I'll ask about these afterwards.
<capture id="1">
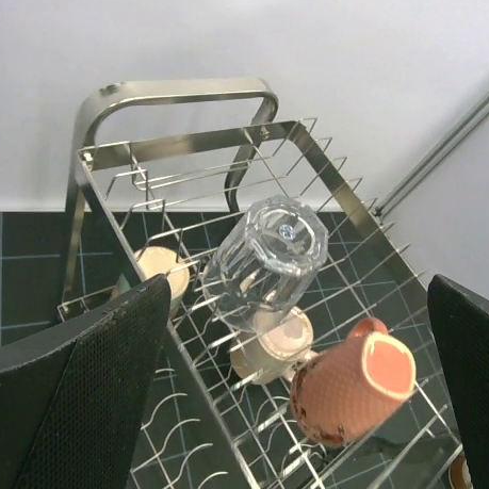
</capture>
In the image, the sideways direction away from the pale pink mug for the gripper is left.
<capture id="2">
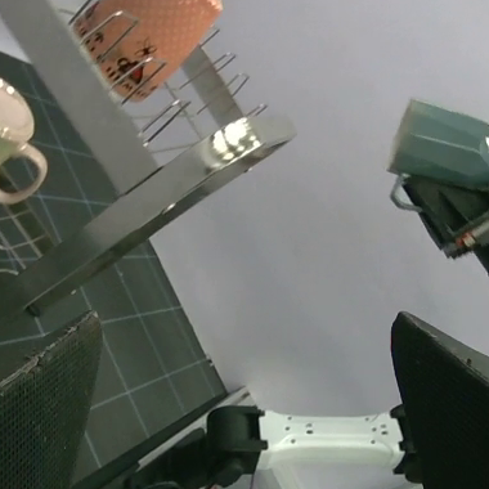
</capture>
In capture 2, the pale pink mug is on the left.
